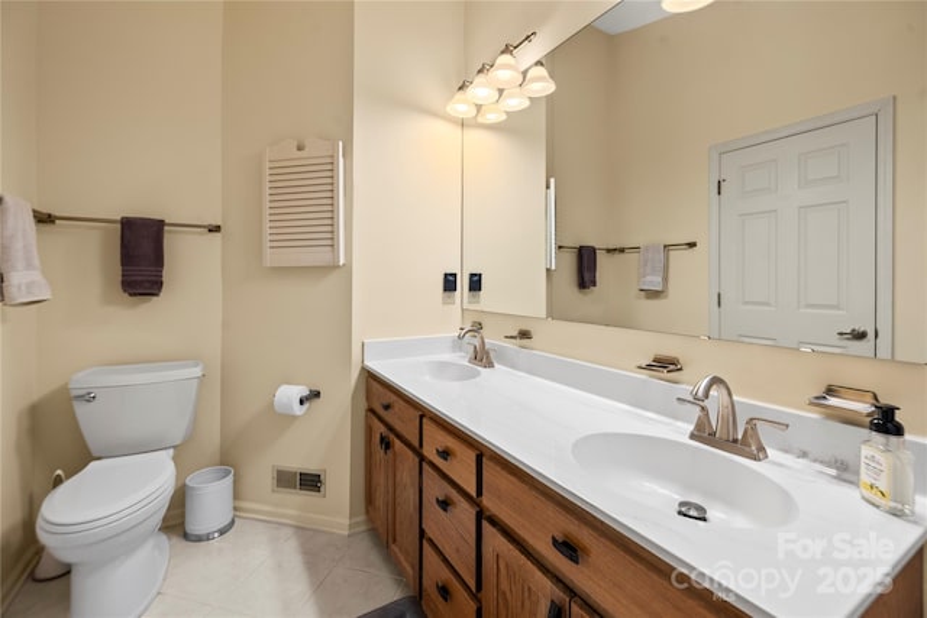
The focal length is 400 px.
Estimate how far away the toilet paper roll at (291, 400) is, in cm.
174.6
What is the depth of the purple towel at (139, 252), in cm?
175.0
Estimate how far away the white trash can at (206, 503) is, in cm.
179.9
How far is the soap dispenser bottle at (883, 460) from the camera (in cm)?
67.4
